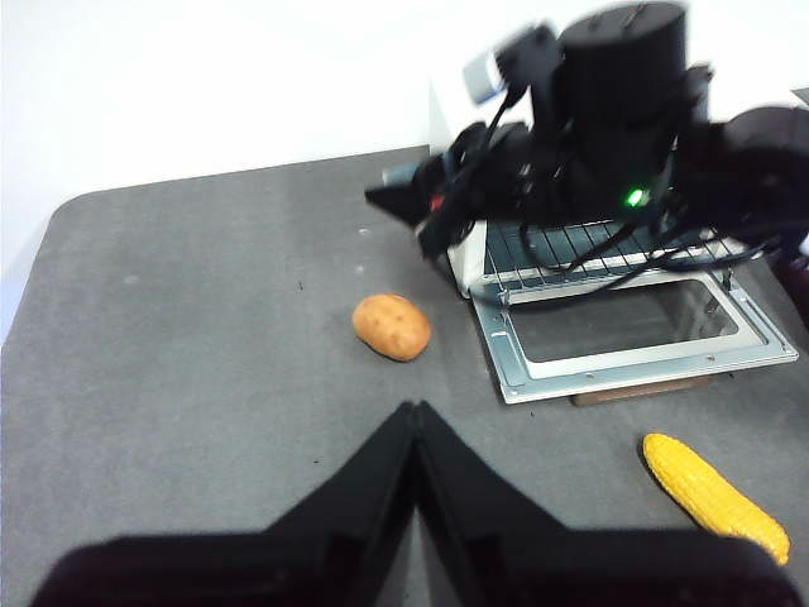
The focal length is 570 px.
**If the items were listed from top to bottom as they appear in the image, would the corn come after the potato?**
yes

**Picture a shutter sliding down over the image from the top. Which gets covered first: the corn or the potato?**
the potato

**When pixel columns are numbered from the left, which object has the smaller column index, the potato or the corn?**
the potato

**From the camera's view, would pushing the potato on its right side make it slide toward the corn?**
no

